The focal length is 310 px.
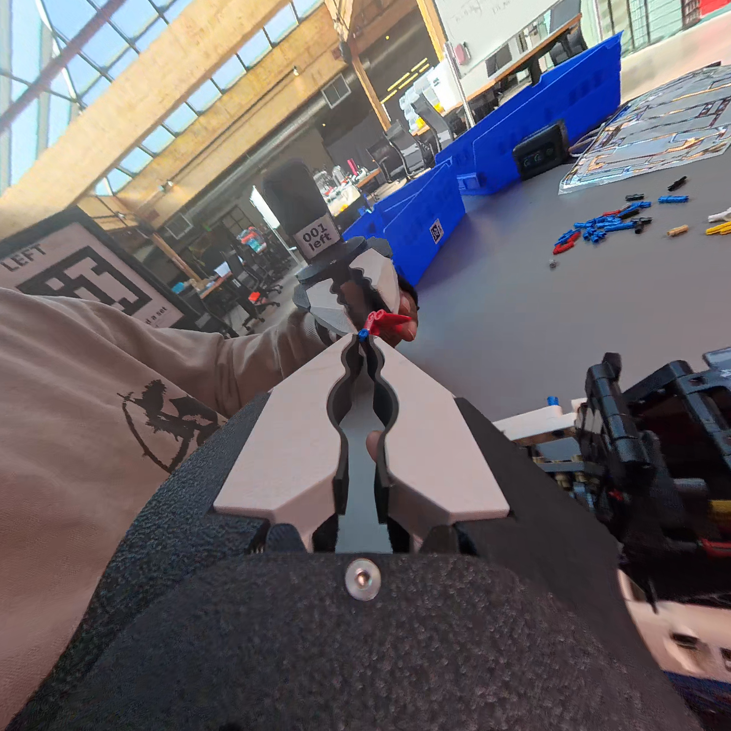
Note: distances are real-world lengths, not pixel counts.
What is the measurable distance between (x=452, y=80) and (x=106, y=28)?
472.4cm

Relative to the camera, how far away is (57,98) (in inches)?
171.81

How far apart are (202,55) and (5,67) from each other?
8.256 feet

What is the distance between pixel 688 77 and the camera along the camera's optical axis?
396 mm

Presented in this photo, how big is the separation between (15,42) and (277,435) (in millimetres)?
7181

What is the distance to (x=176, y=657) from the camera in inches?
1.64

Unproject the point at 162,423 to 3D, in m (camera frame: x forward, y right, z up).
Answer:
(0.290, -0.192, -0.054)

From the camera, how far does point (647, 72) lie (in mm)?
2906

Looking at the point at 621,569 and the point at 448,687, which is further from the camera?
the point at 621,569

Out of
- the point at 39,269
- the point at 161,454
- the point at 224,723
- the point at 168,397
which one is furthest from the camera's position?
the point at 39,269

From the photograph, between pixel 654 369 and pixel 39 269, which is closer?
pixel 654 369

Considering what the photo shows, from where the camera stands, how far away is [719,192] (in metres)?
0.26

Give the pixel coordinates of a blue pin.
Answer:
(362, 335)

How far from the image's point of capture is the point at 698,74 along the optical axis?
0.39 m

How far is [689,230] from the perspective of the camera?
250 millimetres

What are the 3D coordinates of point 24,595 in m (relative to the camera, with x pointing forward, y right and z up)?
(0.161, -0.179, -0.120)

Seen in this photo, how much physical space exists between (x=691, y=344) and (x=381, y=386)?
0.21 meters

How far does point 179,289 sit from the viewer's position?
478.0 centimetres
